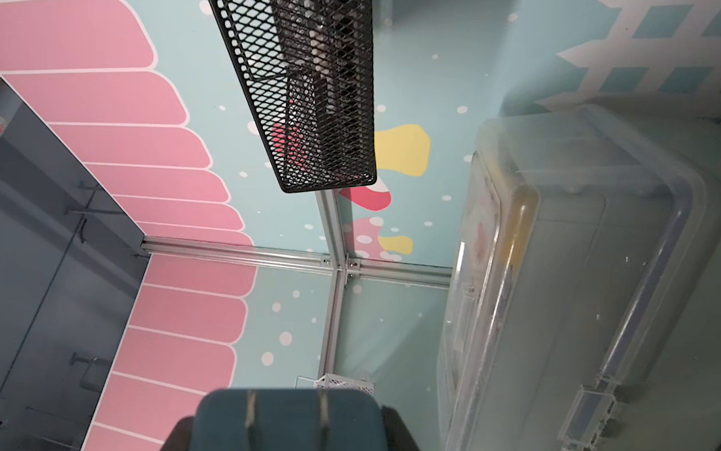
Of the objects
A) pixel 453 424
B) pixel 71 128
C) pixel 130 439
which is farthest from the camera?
pixel 130 439

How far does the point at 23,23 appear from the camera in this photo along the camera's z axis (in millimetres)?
428

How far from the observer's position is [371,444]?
0.077 metres

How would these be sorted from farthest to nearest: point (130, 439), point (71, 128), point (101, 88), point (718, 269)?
1. point (130, 439)
2. point (71, 128)
3. point (101, 88)
4. point (718, 269)

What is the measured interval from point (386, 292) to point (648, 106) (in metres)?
0.533

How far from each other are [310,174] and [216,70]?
0.260 m

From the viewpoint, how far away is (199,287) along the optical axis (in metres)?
0.895

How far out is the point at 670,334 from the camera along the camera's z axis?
1.139 feet

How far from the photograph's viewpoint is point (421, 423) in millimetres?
755

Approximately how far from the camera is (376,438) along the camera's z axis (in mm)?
79

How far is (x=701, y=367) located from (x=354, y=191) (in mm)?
451

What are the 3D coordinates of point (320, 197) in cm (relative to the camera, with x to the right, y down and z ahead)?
(-7.0, -4.3, 62.6)

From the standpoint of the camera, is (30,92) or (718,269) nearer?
(718,269)

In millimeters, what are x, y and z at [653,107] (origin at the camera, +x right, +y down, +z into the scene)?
(304, -117, 483)

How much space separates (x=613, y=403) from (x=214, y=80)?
1.780 feet

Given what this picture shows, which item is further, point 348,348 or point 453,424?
point 348,348

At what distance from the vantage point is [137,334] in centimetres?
84.1

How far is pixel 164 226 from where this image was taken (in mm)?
873

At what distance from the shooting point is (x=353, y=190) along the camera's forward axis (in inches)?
26.52

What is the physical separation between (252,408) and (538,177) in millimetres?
319

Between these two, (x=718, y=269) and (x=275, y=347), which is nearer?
(x=718, y=269)

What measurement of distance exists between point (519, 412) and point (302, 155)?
0.348m

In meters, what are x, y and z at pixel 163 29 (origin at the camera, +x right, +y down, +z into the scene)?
(-0.244, -0.226, 0.431)
